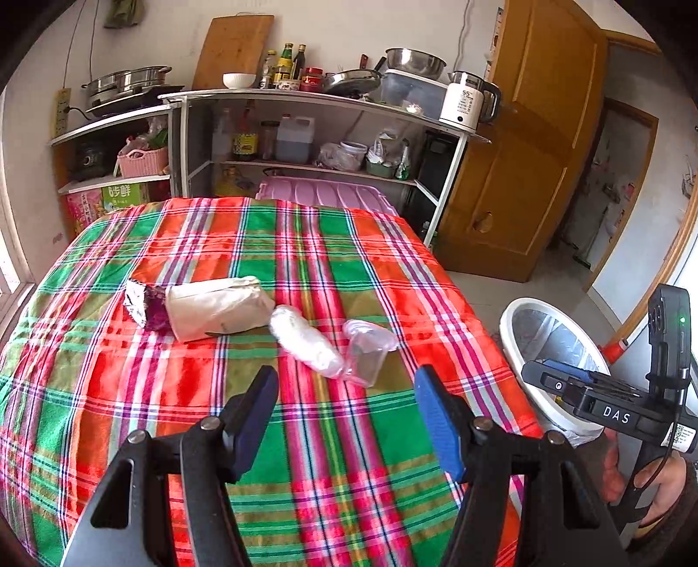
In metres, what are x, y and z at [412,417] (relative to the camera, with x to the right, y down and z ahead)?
(0.052, 0.091, 0.190)

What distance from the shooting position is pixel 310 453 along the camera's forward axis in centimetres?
15.6

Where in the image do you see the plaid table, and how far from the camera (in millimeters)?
(175,393), 161 millimeters

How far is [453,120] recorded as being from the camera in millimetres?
739

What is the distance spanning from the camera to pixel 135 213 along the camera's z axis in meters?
0.320

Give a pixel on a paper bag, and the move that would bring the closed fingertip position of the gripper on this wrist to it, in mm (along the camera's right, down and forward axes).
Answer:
(218, 308), offset (-99, -28, 65)

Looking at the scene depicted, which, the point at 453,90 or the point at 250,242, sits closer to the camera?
the point at 250,242

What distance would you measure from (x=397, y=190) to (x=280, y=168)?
1.999 ft

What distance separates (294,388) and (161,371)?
0.110 m

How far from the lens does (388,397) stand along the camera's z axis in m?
0.200

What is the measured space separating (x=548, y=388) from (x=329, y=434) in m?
0.167

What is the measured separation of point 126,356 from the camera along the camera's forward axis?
168 millimetres

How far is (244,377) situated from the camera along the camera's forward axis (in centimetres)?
18.9

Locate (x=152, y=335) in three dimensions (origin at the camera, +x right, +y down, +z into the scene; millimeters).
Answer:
(-170, 32, 192)

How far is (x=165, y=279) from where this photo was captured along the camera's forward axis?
0.245 metres

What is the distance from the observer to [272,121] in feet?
3.162

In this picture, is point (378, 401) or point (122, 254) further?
point (122, 254)

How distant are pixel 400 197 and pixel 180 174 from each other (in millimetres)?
1074

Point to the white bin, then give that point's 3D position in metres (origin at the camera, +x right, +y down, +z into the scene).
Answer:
(519,319), at (0.277, 0.030, 0.361)

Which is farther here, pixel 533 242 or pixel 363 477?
pixel 533 242
